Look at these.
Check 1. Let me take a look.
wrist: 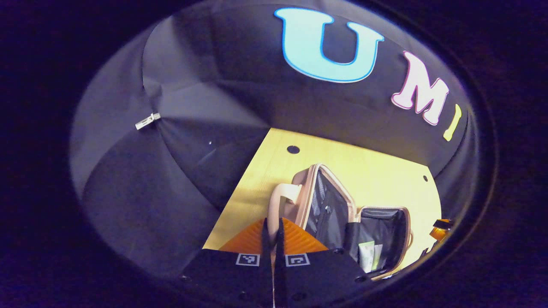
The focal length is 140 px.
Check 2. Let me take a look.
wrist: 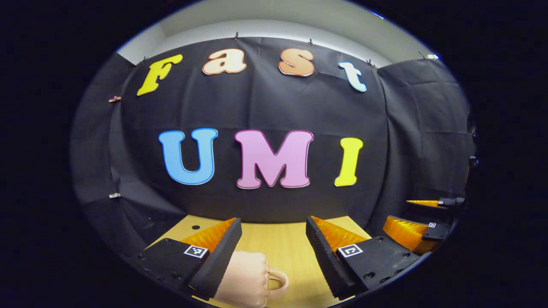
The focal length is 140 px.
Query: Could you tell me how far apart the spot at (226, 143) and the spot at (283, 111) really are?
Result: 32 centimetres
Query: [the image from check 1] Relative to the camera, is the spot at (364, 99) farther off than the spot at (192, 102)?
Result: no
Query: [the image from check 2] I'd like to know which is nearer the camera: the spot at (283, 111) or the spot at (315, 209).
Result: the spot at (283, 111)
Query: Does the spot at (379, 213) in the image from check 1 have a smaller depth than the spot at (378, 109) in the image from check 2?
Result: yes
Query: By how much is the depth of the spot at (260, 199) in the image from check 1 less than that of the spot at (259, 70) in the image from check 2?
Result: 17 centimetres
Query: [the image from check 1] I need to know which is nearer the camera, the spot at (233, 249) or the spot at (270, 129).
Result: the spot at (233, 249)
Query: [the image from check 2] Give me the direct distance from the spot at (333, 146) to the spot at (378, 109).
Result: 46 centimetres
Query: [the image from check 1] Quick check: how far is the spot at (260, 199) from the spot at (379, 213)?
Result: 38 centimetres
